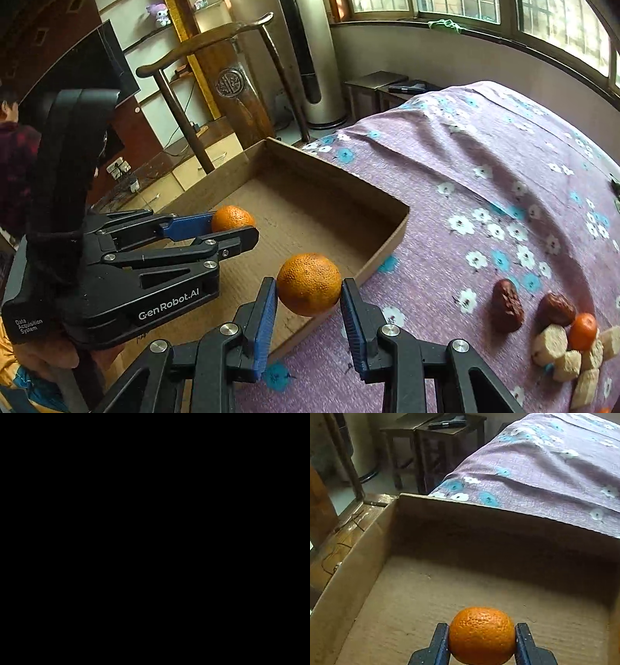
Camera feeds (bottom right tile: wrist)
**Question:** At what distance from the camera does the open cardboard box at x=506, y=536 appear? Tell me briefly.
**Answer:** I'd say 20.7cm.

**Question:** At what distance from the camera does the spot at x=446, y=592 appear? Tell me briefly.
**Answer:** I'd say 17.8cm.

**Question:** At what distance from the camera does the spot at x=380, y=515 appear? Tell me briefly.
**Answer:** I'd say 18.5cm.

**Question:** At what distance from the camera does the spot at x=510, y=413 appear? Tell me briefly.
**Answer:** I'd say 125.7cm.

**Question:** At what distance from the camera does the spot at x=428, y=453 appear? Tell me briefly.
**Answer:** I'd say 137.5cm.

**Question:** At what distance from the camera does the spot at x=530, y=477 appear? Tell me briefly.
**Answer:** I'd say 29.7cm.

